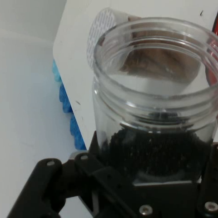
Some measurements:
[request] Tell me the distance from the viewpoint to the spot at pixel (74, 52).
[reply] around 25.9 inches
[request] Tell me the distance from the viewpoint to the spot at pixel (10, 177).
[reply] around 23.8 inches
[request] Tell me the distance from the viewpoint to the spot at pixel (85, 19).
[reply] around 24.3 inches
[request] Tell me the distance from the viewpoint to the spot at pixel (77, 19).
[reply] around 26.1 inches
